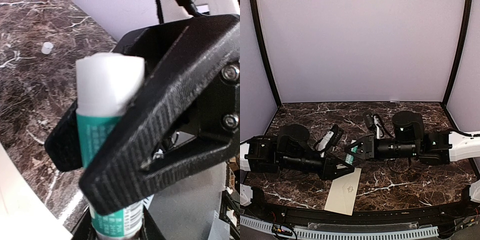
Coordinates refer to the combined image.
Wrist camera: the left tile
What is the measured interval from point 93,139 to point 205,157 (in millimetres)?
41

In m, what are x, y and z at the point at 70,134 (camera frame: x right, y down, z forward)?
(-0.019, 0.005, 0.064)

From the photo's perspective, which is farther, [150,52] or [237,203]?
[237,203]

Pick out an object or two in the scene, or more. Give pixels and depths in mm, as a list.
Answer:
- teal glue stick (100, 132): 49 mm

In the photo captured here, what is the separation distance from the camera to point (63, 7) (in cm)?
52.2

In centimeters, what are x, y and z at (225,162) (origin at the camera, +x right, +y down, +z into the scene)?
(55.4, 21.8, 76.3)

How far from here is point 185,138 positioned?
0.577 meters

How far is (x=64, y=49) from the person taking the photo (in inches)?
16.87

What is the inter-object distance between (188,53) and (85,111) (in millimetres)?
35

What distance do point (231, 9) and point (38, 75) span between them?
37.0 cm

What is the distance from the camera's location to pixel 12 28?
1.135ft

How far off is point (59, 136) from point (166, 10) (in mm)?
99

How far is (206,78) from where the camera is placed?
0.147 feet

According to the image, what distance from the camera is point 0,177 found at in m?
0.213

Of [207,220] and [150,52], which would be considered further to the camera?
[207,220]

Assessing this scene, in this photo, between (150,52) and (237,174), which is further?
(237,174)

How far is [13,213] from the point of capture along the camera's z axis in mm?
200

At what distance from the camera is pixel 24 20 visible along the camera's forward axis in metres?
0.384
